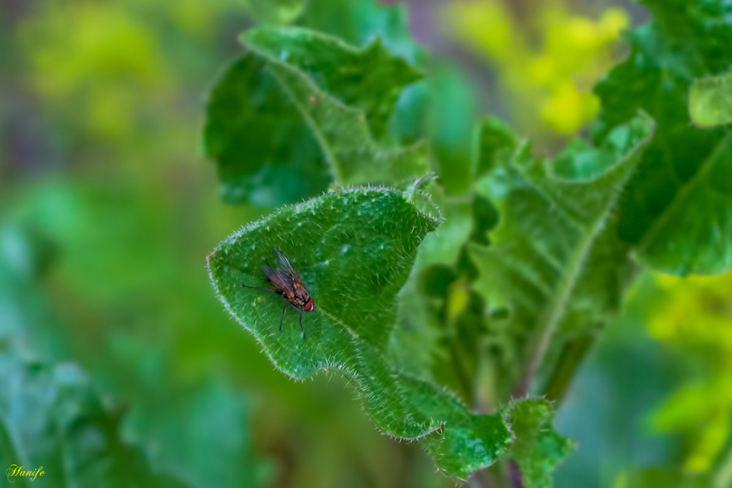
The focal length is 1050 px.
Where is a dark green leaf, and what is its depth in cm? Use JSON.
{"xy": [353, 313], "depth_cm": 9.3}
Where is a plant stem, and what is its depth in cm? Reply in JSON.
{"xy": [567, 367], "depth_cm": 12.0}
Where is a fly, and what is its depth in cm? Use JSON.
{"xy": [286, 285], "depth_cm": 9.2}
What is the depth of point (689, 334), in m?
0.13
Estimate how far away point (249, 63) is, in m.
0.12
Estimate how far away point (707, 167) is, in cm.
10.8
